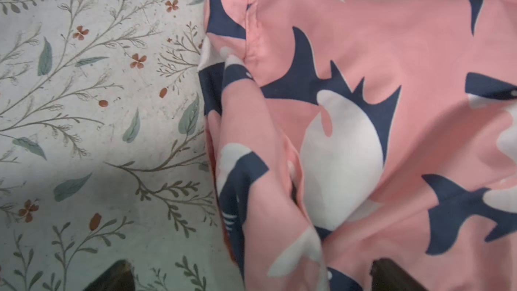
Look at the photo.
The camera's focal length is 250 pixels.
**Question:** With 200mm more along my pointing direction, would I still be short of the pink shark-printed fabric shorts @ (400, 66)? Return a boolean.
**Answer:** False

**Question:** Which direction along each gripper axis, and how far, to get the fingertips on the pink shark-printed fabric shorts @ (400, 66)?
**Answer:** You'd move 82mm to the right, 56mm up and 71mm forward.

